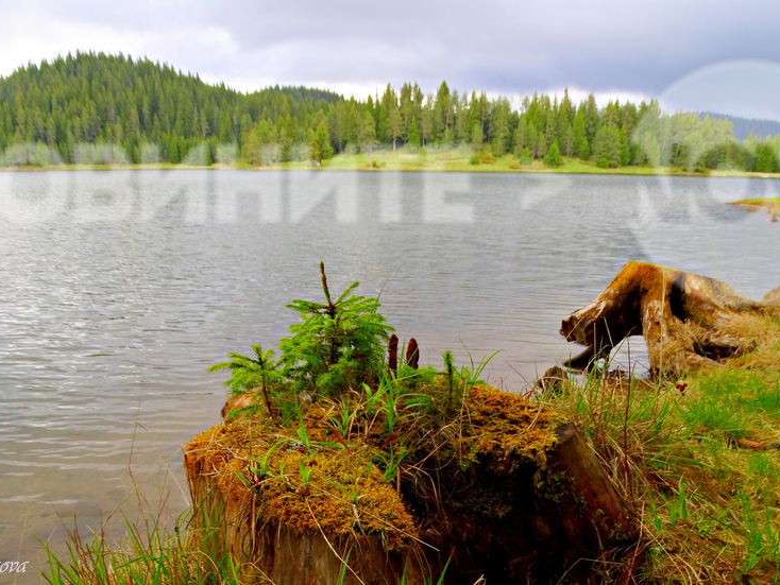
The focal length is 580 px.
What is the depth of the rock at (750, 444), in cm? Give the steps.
Edges: (734, 439), (766, 448)
True size: about 26.9 cm
Apparent size = sqrt((766 - 734)^2 + (448 - 439)^2) = 33 px
Depth = focal length * true size / apparent size = 580 * 26.9 / 33 = 472.8 cm
